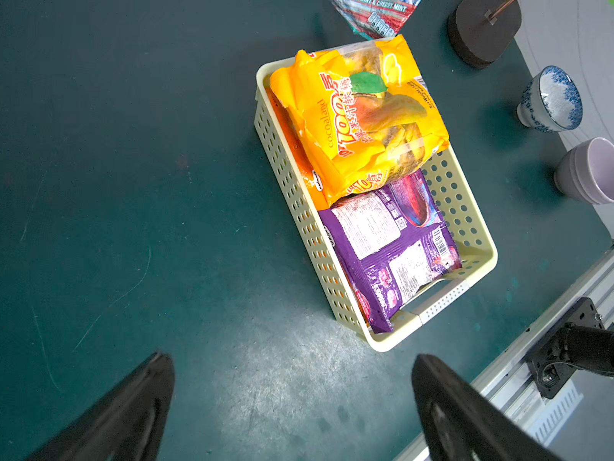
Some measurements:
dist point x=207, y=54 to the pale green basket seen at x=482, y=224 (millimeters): 395
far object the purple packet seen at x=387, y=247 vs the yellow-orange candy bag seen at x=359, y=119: purple packet
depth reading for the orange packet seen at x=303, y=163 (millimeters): 269
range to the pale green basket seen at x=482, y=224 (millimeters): 330
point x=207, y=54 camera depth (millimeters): 313
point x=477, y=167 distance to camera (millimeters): 457
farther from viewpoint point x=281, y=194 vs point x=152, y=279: point x=281, y=194
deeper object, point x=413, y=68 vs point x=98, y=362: point x=413, y=68
